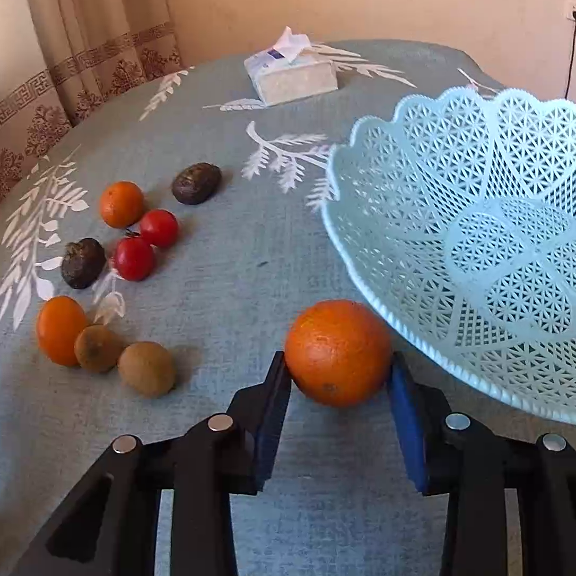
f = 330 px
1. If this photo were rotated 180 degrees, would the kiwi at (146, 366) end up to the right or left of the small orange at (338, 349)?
Right.
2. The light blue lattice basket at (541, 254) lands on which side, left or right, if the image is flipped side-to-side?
Left.
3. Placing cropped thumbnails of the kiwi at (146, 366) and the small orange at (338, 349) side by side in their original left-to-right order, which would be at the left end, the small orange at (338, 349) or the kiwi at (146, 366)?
The kiwi.
